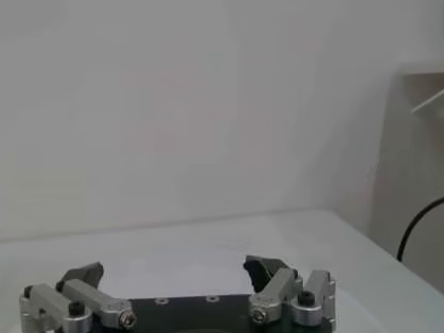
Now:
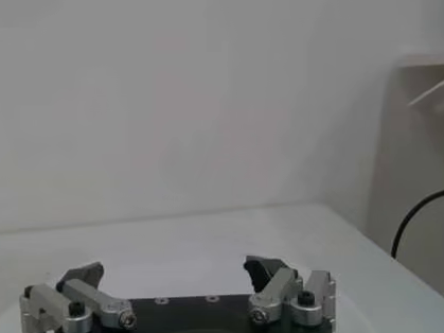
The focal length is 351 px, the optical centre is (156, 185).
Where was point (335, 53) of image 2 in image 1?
[338, 62]
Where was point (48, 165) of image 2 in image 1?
[55, 174]
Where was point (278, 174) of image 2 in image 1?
[283, 180]
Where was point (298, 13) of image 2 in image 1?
[302, 23]
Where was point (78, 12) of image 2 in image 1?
[86, 23]
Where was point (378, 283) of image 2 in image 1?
[388, 288]
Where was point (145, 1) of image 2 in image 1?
[152, 12]
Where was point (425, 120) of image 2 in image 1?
[427, 126]
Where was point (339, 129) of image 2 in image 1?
[343, 136]
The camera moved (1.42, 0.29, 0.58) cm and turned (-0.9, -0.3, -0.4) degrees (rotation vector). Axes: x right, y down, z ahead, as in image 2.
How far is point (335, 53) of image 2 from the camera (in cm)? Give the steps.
In image 1: (338, 62)
Lens distortion: small
With the camera's turn undone = (338, 62) rotated by (0.9, 0.3, 0.4) degrees = (342, 57)
Disparity in x = 342 − 335 = 7 px, too small to triangulate
Estimated depth ≈ 50.4 cm
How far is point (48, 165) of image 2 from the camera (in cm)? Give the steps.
In image 1: (55, 174)
Lens distortion: small
With the camera's turn undone = (55, 174) rotated by (0.9, 0.3, 0.4) degrees = (57, 168)
Disparity in x = 57 − 48 = 9 px, too small to triangulate
Estimated depth ≈ 58.8 cm
